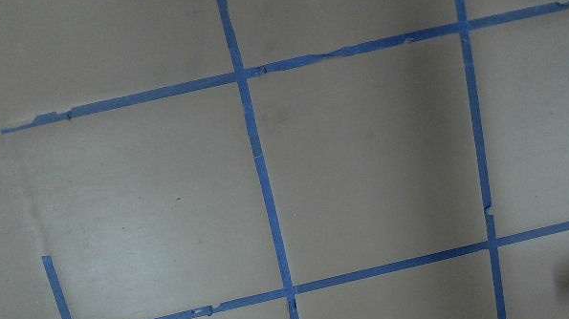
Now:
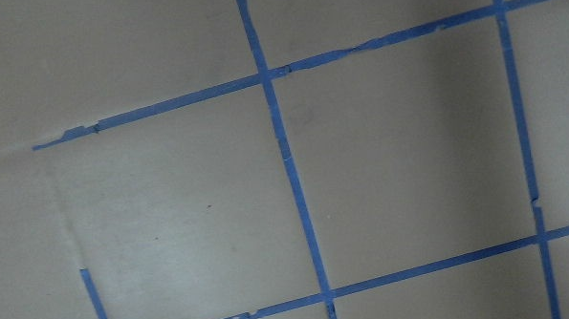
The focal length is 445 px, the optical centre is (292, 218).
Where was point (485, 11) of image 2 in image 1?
[450, 28]
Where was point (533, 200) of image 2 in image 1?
[486, 208]
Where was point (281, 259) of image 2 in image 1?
[247, 254]
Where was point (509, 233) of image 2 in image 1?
[463, 239]
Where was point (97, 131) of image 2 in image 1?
[69, 118]
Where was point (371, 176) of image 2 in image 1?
[337, 177]
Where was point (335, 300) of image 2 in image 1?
[296, 296]
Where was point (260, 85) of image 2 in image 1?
[235, 83]
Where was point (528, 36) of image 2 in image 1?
[487, 56]
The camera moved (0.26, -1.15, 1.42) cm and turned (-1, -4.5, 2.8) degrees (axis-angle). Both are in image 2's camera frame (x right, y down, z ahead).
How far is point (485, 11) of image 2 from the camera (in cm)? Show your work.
In image 1: (450, 28)
Lens distortion: small
Corrected for the turn = (450, 28) rotated by (1, 4.5, -2.8) degrees = (482, 4)
Parallax in y = 4 - 11 = -7 px, too small to triangulate
Depth ~ 43.3 cm
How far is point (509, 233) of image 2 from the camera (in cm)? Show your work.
In image 1: (463, 239)
Lens distortion: small
Corrected for the turn = (463, 239) rotated by (1, 4.5, -2.8) degrees = (505, 222)
Parallax in y = 222 - 233 = -11 px
Pixels from centre = 222 - 218 = 4 px
Depth = (focal length * move down - pixels from centre * move ahead) / parallax = (445 * (-1.15) - 4 * 1.42) / (-11) = (-511.75 - 5.68) / (-11) = -517.43 / (-11) = 47.0 cm
